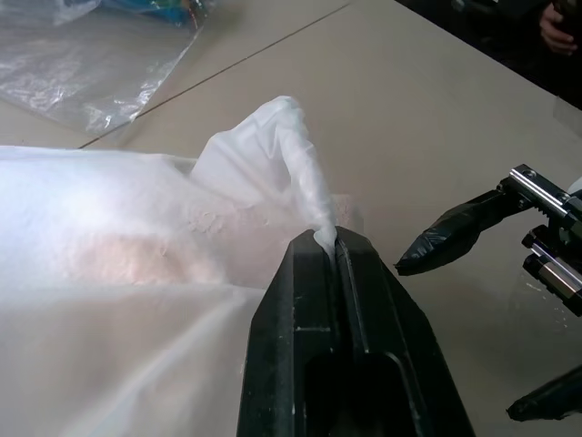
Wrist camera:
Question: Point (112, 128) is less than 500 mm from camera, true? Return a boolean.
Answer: true

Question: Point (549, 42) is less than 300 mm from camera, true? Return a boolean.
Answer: false

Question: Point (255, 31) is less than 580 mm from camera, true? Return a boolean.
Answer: true

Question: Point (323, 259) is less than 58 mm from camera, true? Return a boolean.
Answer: false

